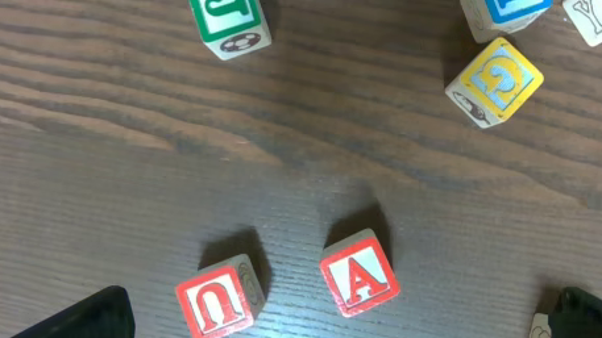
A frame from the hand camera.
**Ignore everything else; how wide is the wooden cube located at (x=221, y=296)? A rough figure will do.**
My estimate is 4 cm.

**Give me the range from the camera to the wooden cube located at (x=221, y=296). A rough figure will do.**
The camera is 20 cm from the wooden cube located at (x=221, y=296).

